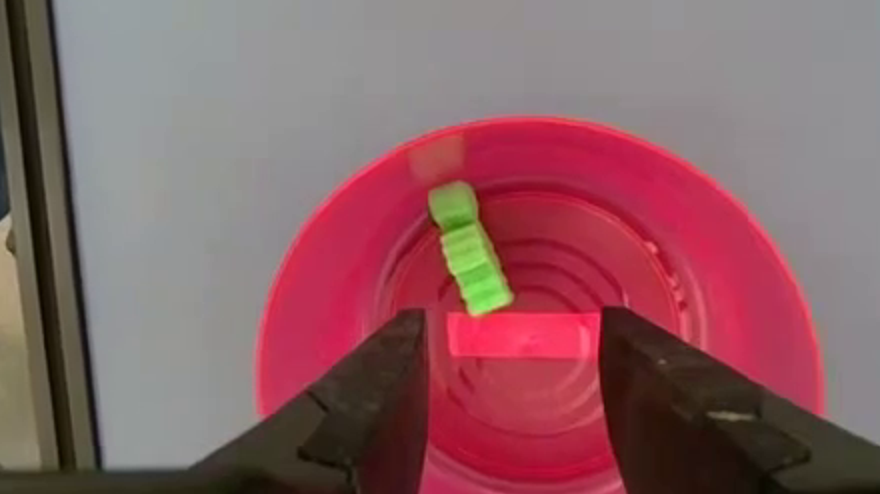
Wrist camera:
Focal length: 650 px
<question>What is the separation between the fingertips and the pink bowl at (617, 231) in mm? A rough figure will do.</question>
<answer>71mm.</answer>
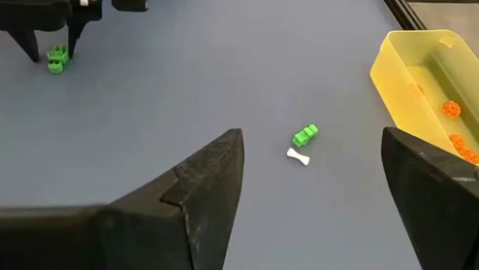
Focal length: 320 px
<question>What is the separation between the fingertips and the small white bone at (292, 152) in mm? A rough figure will do.</question>
<answer>231mm.</answer>
